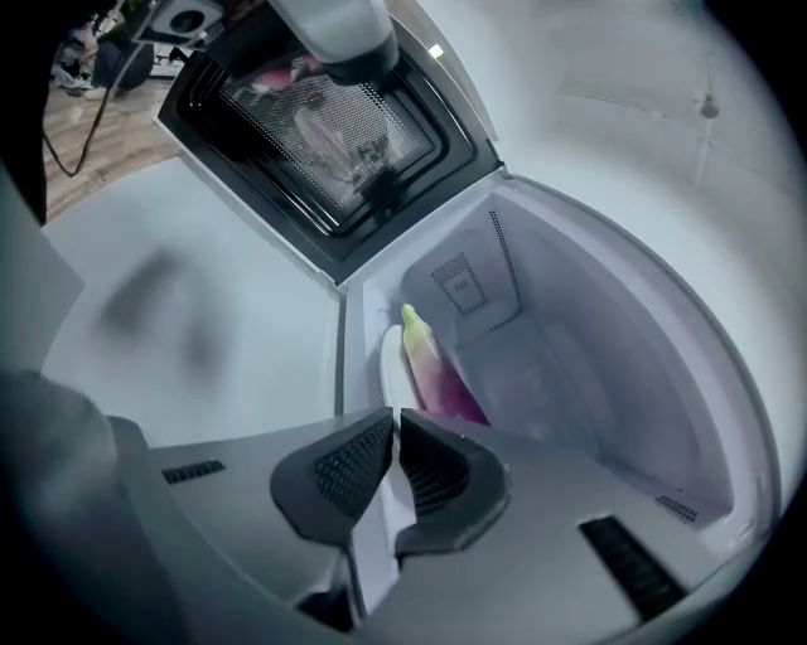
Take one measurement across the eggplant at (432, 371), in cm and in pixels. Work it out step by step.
Physical size: about 3.2 cm
Endpoints: (415, 383), (449, 361)
Apparent size = sqrt((449 - 415)^2 + (383 - 361)^2) = 40 px
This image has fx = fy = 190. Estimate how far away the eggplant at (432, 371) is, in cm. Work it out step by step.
Distance from the camera = focal length * physical size / apparent size = 190 * 3.2 / 40 = 15.2 cm
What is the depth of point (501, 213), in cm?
17.6
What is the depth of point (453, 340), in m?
0.382
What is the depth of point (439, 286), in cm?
29.2
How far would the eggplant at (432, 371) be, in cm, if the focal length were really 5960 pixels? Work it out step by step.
Distance from the camera = focal length * physical size / apparent size = 5960 * 3.2 / 40 = 476.8 cm
